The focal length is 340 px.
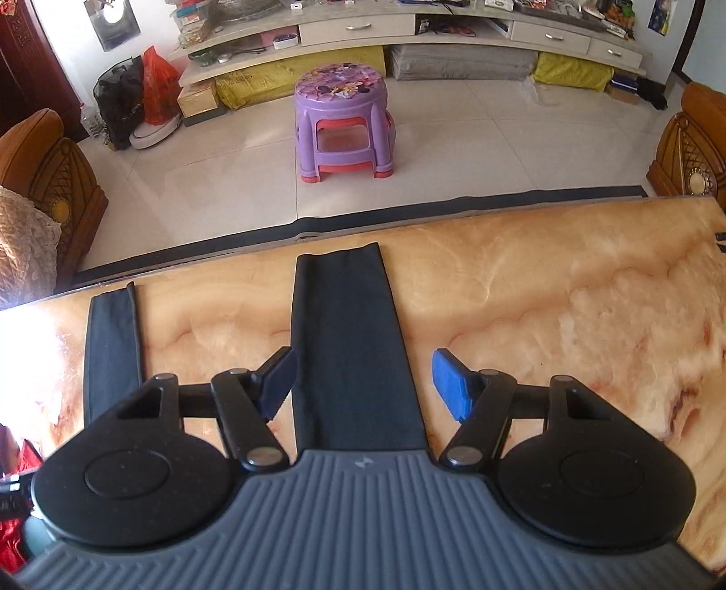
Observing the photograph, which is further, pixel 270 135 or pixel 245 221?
pixel 270 135

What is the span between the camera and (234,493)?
0.154 feet

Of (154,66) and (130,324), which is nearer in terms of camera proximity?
(130,324)

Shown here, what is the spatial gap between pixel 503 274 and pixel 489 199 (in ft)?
2.368

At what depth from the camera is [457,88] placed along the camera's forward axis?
49.10 inches

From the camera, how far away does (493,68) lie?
122.6 cm

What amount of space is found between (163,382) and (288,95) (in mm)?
1466

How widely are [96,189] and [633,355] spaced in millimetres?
1531

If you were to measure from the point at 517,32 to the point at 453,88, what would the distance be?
0.410 meters

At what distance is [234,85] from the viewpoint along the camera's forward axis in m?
1.147

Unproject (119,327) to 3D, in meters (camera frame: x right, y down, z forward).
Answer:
(-0.263, 0.043, 0.292)

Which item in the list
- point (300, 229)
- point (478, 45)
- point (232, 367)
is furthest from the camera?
point (478, 45)

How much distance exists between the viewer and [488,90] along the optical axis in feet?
4.100

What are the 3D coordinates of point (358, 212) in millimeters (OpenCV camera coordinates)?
(-23, -206, 929)

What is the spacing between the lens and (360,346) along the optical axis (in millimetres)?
275

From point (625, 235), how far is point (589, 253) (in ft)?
0.245

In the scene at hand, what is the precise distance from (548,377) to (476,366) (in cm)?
6.8

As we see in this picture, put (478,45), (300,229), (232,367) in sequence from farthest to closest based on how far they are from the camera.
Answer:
(478,45) > (300,229) > (232,367)

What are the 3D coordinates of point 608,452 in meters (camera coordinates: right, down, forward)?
(0.049, 0.034, 0.050)

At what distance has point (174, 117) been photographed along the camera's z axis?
1.176 metres

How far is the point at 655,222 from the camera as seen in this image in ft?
1.084

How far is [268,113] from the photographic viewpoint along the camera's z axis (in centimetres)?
120.1

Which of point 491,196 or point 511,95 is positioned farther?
point 511,95
